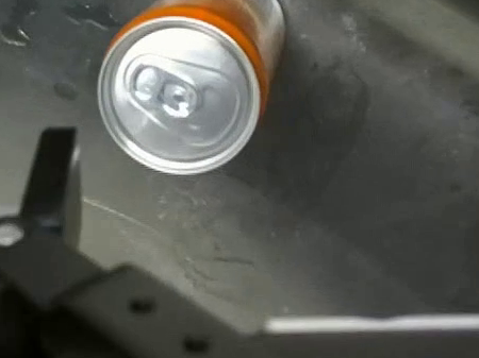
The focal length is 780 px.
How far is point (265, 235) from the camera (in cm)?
37.3
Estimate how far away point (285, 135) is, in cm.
35.7
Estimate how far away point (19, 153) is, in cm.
39.2
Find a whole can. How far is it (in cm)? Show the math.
Location: (190, 63)
Edge pixels: (119, 31), (266, 100)
Size in pixels = sqrt((266 - 119)^2 + (100 - 31)^2) = 162 px
Actual size ≈ 5.2 cm
Distance = focal length * actual size / size in pixels = 780 * 5.2 / 162 = 25.0 cm
